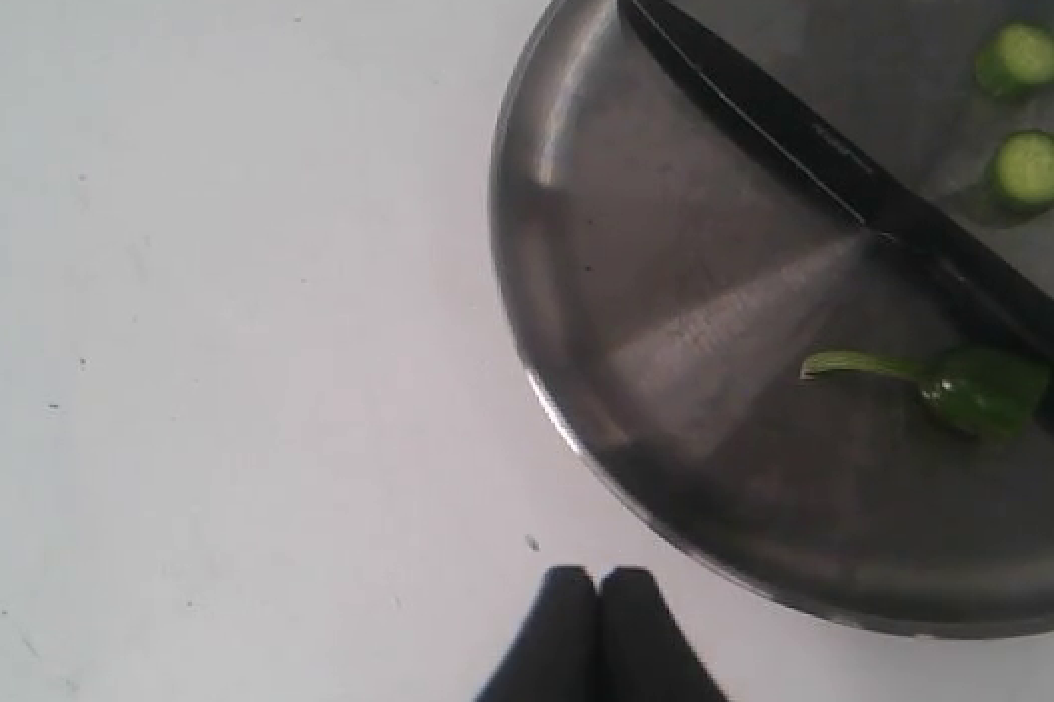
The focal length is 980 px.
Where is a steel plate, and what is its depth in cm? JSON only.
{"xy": [672, 285], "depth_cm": 31.9}
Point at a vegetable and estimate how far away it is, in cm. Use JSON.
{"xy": [1022, 61], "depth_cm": 32.4}
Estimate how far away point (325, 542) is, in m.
0.29
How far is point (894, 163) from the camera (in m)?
0.33
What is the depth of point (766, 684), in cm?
28.1
